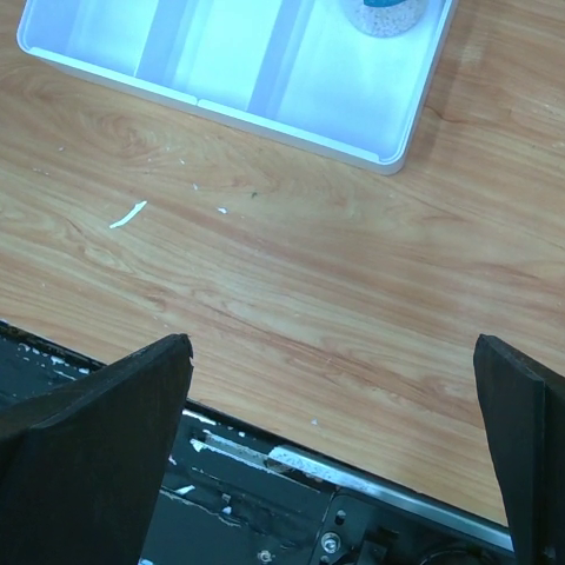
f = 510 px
How far is the white tray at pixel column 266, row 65 from where the fingertips are? Answer in a sentence.
The distance separating the white tray from the fingertips is 10.5 in.
If the gripper were to line up with the grey-lidded jar, would it shift left or right? Answer in a sentence.
To line up with the grey-lidded jar, the gripper must shift right.
How far should the end effector advance along its axis to be level with the grey-lidded jar? Answer in a sentence.
The grey-lidded jar lies ahead of the gripper tips, along the gripper axis, by 10.3 in.
